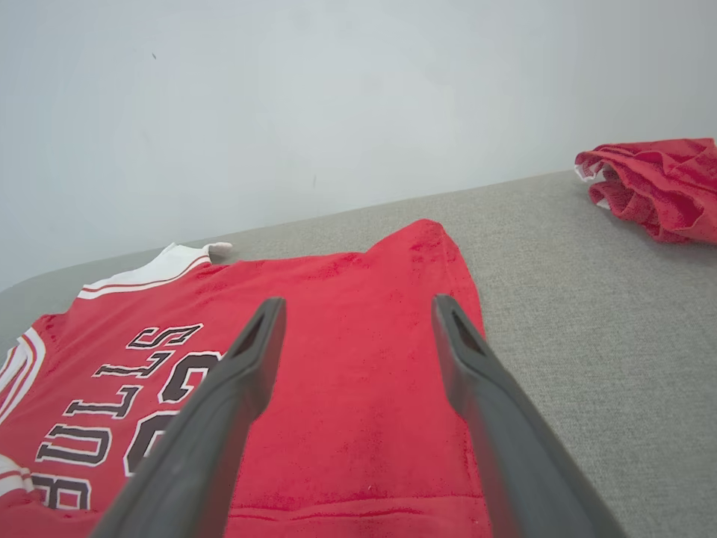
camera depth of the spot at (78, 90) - 628 millimetres
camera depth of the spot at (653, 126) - 556 millimetres
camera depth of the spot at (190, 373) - 262 millimetres
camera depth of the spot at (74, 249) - 786 millimetres
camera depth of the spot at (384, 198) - 661 millimetres
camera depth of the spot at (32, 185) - 721 millimetres
